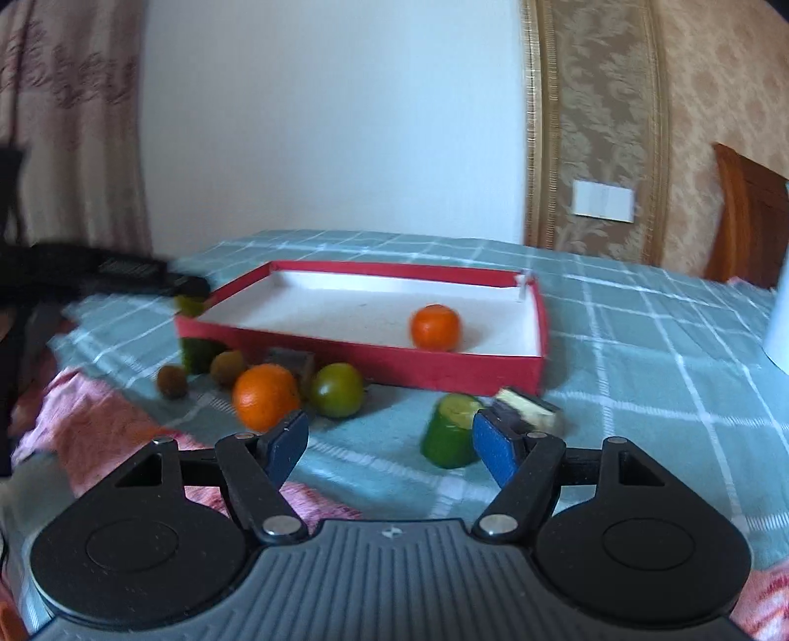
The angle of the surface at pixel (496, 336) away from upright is 88 degrees.
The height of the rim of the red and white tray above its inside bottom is 32 millimetres.
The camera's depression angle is 24 degrees.
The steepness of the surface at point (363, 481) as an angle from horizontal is 0 degrees.
